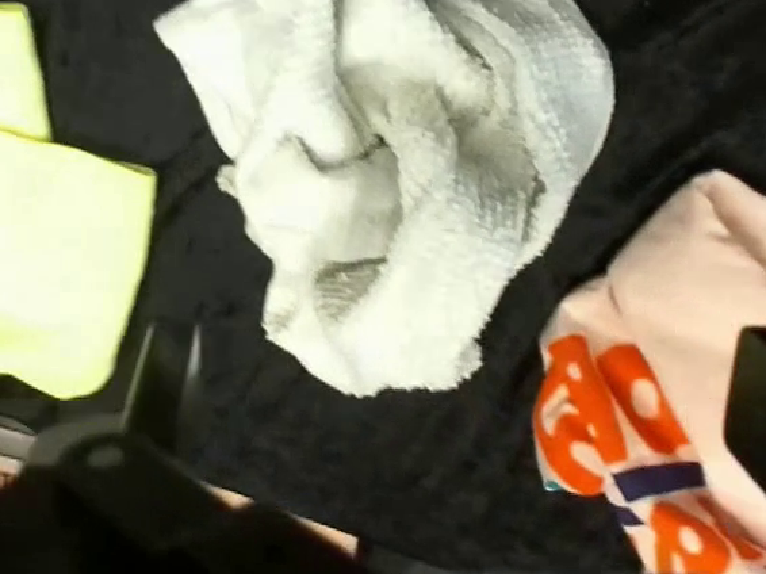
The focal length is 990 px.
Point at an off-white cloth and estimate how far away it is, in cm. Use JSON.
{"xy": [405, 106], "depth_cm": 36.5}
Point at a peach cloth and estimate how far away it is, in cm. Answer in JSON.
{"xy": [742, 259], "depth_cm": 38.8}
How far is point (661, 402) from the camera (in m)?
0.422
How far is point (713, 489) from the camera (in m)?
0.412
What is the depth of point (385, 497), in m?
0.529
